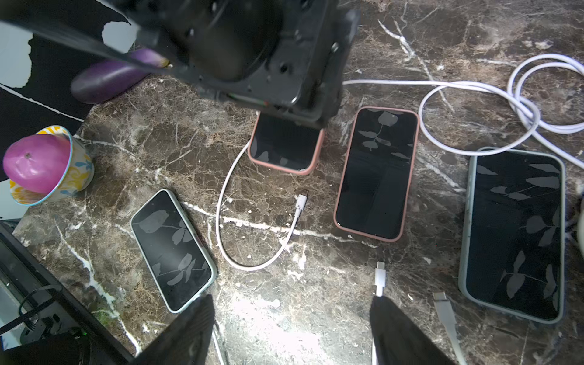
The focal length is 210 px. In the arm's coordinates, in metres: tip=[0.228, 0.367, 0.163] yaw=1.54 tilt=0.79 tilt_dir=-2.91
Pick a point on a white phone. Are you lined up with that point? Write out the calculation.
White phone: at (179, 261)
Going straight down, the gripper lands at: (322, 274)
Gap right in the image ≈ -0.185 m
Gap up in the image ≈ 0.010 m
Image right, in the arm's axes = (cos(yaw), sin(yaw)) = (cos(1.54), sin(1.54)) = (0.031, 1.000)
Image up, in the arm's axes = (-sin(yaw), cos(yaw)) = (-1.000, 0.031)
Move = gap right · image right + gap up · image up = -0.185 · (0.031, 1.000) + 0.010 · (-1.000, 0.031) = (-0.016, -0.185) m
Target = tip + move = (0.228, 0.367) + (-0.016, -0.185) = (0.212, 0.182) m
Length of the move = √((-0.016)² + (-0.185)²) = 0.186 m
Lined up (within 0.02 m)? 0.186 ≥ 0.02, so no
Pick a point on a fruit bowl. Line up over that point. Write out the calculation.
Fruit bowl: at (78, 175)
Going straight down, the gripper lands at: (322, 274)
Gap right in the image ≈ -0.361 m
Gap up in the image ≈ 0.124 m
Image right, in the arm's axes = (cos(yaw), sin(yaw)) = (cos(1.54), sin(1.54)) = (0.031, 1.000)
Image up, in the arm's axes = (-sin(yaw), cos(yaw)) = (-1.000, 0.031)
Move = gap right · image right + gap up · image up = -0.361 · (0.031, 1.000) + 0.124 · (-1.000, 0.031) = (-0.135, -0.357) m
Target = tip + move = (0.228, 0.367) + (-0.135, -0.357) = (0.093, 0.010) m
Length of the move = √((-0.135)² + (-0.357)²) = 0.382 m
Lined up already (within 0.02 m)? 0.382 ≥ 0.02, so no
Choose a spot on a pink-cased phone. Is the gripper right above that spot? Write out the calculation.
Pink-cased phone: at (390, 109)
Going straight down, the gripper lands at: (322, 274)
Gap right in the image ≈ 0.091 m
Gap up in the image ≈ 0.183 m
Image right, in the arm's axes = (cos(yaw), sin(yaw)) = (cos(1.54), sin(1.54)) = (0.031, 1.000)
Image up, in the arm's axes = (-sin(yaw), cos(yaw)) = (-1.000, 0.031)
Move = gap right · image right + gap up · image up = 0.091 · (0.031, 1.000) + 0.183 · (-1.000, 0.031) = (-0.180, 0.097) m
Target = tip + move = (0.228, 0.367) + (-0.180, 0.097) = (0.048, 0.464) m
Length of the move = √((-0.180)² + 0.097²) = 0.204 m
Lined up (within 0.02 m)? 0.204 ≥ 0.02, so no
